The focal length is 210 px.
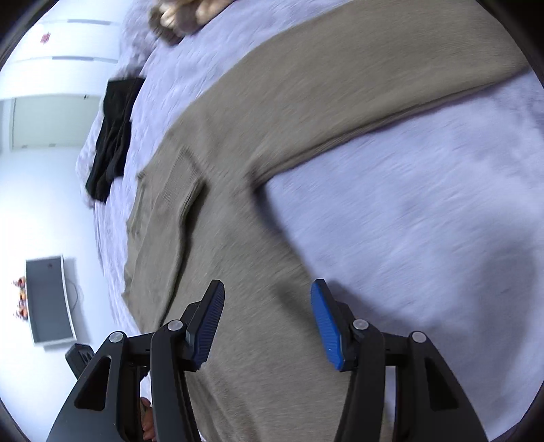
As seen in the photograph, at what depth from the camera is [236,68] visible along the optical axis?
15.3cm

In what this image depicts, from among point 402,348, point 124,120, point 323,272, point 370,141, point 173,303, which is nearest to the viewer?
point 402,348

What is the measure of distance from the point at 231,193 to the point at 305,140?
0.237ft

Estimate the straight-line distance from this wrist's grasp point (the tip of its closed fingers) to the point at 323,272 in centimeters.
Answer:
3.6

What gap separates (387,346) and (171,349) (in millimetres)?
82

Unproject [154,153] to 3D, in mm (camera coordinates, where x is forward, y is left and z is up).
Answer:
(260, 165, 114)

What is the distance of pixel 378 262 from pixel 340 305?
0.096ft

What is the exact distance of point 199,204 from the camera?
192 millimetres

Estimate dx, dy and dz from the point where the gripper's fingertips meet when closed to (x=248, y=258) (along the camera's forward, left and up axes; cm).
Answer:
(2.2, 1.5, 1.6)

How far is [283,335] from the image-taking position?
0.134 metres

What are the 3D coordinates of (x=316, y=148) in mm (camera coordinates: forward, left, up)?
(113, -29, 48)

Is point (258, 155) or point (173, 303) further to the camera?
point (173, 303)

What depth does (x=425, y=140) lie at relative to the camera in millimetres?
73

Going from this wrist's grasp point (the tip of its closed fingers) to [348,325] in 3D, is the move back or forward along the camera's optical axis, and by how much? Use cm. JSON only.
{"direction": "back", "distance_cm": 5.3}

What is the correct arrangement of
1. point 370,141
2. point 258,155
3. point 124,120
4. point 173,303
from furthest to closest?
point 124,120 > point 173,303 > point 258,155 > point 370,141

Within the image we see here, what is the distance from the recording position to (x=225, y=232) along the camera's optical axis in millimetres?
167

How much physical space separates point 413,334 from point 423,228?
0.049 m

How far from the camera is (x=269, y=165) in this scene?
13.7cm

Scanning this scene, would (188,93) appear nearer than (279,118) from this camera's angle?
No

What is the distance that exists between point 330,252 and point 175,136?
0.218 m

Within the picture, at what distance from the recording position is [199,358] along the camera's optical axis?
68mm

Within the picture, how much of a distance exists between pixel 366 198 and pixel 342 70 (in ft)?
0.274

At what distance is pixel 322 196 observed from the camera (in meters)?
0.114

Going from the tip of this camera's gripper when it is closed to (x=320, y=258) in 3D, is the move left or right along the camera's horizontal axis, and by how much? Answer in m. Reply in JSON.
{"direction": "right", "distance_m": 0.029}

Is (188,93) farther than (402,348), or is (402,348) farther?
(188,93)

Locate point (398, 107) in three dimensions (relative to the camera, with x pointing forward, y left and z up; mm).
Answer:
(79, -68, 64)

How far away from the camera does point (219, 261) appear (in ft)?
0.570
